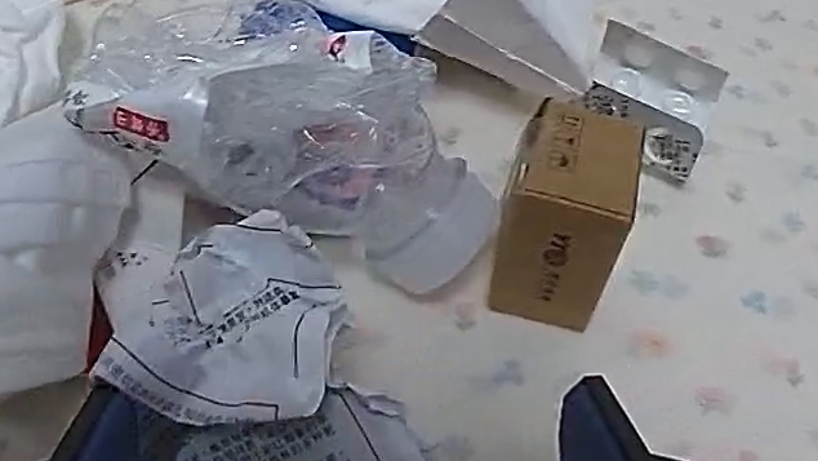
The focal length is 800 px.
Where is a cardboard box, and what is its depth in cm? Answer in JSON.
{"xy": [573, 187], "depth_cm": 16.4}
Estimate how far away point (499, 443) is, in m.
0.17
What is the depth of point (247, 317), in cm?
13.1
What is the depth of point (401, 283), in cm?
19.1
